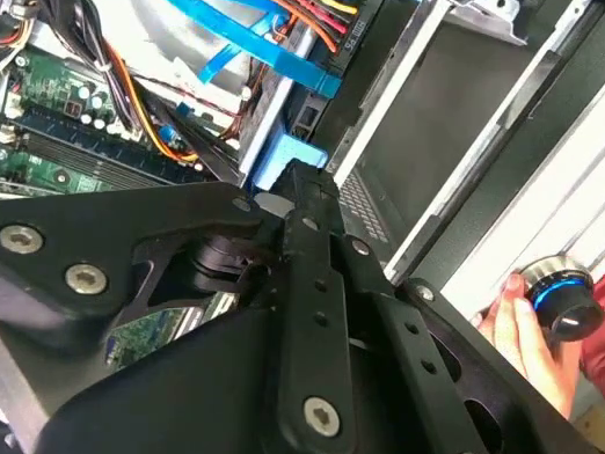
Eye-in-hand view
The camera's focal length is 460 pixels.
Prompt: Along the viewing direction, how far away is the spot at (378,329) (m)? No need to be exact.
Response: The camera is 0.09m from the spot at (378,329).

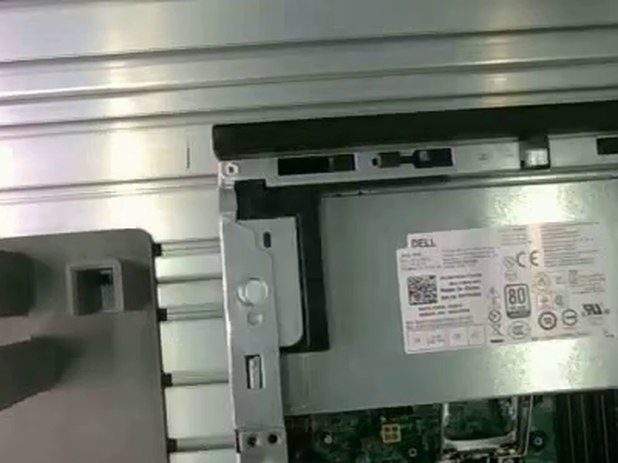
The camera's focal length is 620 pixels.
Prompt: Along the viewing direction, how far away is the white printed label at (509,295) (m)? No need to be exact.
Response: The camera is 0.22m from the white printed label at (509,295).

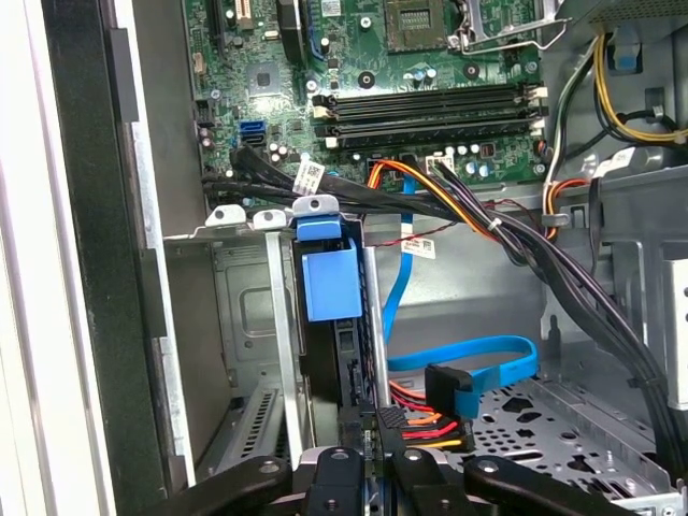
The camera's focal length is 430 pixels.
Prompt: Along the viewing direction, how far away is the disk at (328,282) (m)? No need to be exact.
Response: The camera is 0.16m from the disk at (328,282).

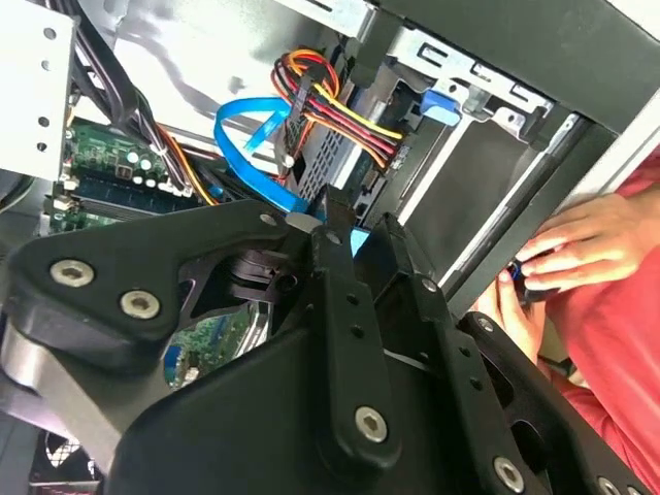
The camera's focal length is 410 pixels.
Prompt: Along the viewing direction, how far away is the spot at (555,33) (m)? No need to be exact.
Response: The camera is 0.15m from the spot at (555,33).

